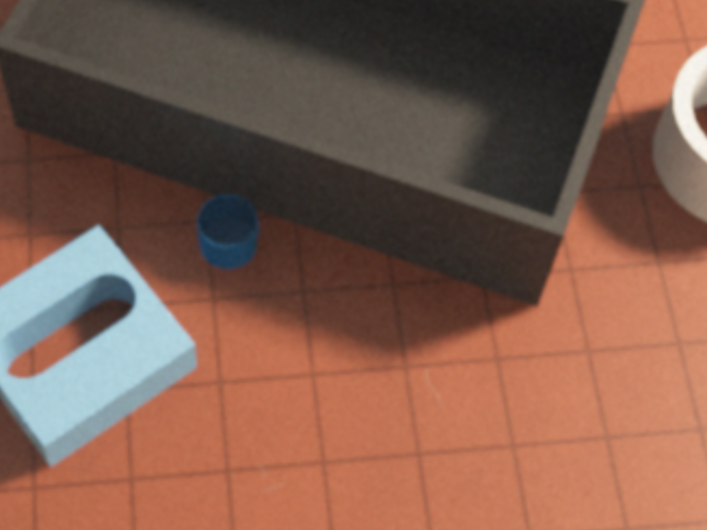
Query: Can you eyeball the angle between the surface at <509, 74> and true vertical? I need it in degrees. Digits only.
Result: 90
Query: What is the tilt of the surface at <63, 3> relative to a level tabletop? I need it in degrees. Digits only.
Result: 90
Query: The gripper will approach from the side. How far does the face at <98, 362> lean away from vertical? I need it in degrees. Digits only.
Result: 90
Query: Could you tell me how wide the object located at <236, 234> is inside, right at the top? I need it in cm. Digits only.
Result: 3.0
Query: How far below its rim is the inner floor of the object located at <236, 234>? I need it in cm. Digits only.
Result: 2.1
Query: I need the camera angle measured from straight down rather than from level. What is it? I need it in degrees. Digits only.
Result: 28
